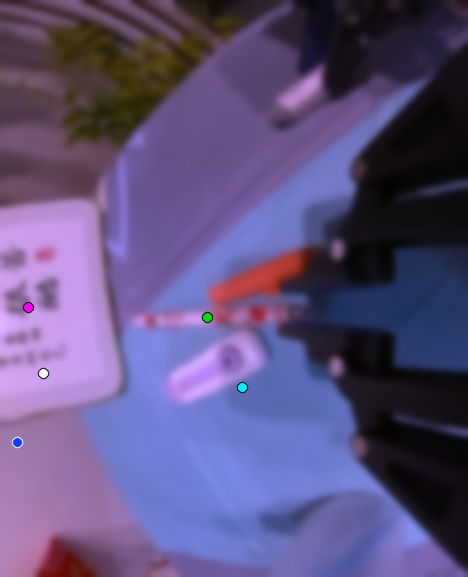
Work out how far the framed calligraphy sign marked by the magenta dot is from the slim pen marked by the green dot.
roughly 6.2in
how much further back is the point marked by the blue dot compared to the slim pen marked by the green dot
roughly 5.1in
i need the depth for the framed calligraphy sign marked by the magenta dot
roughly 6.7in
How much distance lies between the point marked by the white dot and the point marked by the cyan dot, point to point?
roughly 6.4in
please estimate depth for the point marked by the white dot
roughly 6.5in
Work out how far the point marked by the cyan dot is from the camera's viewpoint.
roughly 5.8in
